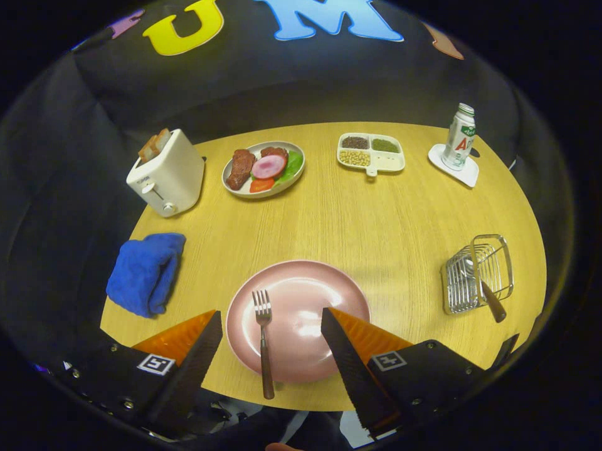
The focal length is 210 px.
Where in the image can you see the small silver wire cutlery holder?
[476,274]

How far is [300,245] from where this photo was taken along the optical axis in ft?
1.030

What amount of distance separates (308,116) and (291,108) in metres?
0.059

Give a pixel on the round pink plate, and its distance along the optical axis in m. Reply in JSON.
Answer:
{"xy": [306, 313], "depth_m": 0.243}

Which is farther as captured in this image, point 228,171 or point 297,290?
point 228,171

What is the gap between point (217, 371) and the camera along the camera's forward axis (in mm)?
201

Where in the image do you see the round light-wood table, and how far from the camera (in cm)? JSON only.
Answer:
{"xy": [355, 220], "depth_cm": 32.9}

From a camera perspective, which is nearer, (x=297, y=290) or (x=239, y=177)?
(x=297, y=290)

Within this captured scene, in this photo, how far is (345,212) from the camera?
342 millimetres

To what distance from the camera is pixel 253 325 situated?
239 millimetres

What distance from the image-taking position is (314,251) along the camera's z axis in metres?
0.304

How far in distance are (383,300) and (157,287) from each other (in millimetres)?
343

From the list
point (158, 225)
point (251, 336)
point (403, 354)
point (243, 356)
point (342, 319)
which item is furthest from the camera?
point (158, 225)

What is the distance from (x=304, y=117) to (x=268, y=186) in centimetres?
34.6

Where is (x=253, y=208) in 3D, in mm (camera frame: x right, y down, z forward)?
(-89, -38, 380)

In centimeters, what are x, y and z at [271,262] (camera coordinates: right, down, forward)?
(-4.4, 6.3, 30.3)

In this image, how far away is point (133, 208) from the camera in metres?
0.576

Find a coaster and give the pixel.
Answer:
(463, 174)

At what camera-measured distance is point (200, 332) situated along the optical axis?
9.4 cm

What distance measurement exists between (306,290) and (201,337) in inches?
7.26

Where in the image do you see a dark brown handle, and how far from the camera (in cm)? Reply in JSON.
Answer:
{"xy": [264, 351], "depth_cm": 20.9}

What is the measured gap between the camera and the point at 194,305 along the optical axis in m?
0.271
